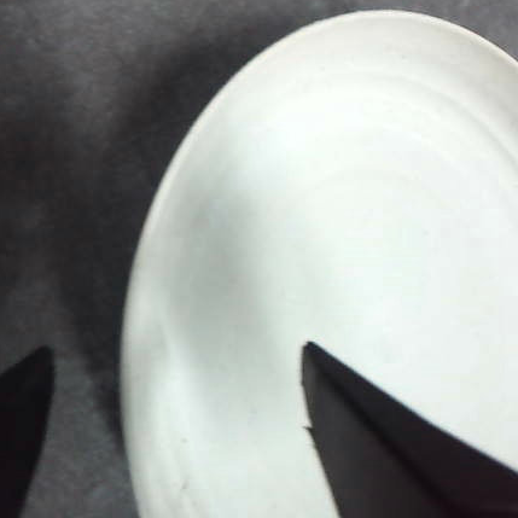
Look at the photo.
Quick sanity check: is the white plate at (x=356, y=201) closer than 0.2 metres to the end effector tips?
Yep.
